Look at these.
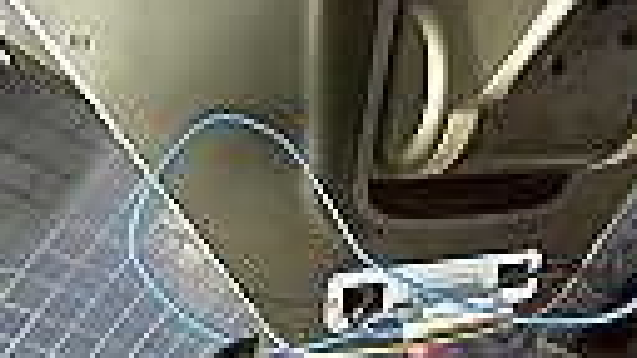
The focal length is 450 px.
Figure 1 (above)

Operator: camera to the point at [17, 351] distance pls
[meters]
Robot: I'd estimate 0.636 meters.
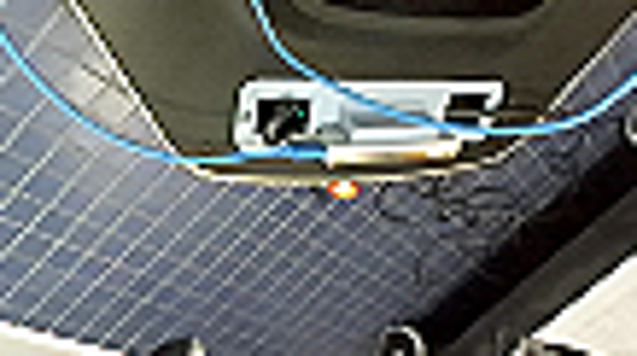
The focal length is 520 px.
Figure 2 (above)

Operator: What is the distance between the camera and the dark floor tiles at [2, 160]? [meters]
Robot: It's roughly 0.632 meters from the lens.
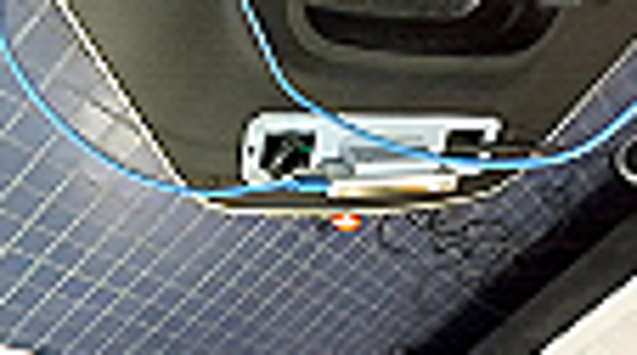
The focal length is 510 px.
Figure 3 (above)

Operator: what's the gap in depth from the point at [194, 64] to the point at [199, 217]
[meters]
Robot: About 0.464 meters.
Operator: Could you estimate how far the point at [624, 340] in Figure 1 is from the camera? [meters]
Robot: It's 1.122 meters away.
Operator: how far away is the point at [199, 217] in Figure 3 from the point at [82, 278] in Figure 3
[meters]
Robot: Best guess: 0.205 meters.
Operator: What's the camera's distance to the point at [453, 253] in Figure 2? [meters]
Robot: It's 1.158 meters away.
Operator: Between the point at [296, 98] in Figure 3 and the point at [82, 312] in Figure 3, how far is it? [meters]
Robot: I get 0.631 meters.
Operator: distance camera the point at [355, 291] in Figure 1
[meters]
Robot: Somewhere near 0.372 meters.
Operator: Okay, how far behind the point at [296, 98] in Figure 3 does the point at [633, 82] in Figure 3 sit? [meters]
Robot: 0.704 meters, approximately.
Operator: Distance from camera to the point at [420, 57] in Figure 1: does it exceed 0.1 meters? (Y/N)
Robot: Y
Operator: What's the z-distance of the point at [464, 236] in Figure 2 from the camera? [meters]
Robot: 1.133 meters from the camera.
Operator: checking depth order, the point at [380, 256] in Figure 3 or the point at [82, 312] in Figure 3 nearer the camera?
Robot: The nearer one is the point at [82, 312] in Figure 3.
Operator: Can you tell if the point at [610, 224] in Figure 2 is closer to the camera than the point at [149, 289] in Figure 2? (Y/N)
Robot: N
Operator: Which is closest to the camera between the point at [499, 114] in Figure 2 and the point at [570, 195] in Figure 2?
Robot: That would be the point at [499, 114] in Figure 2.
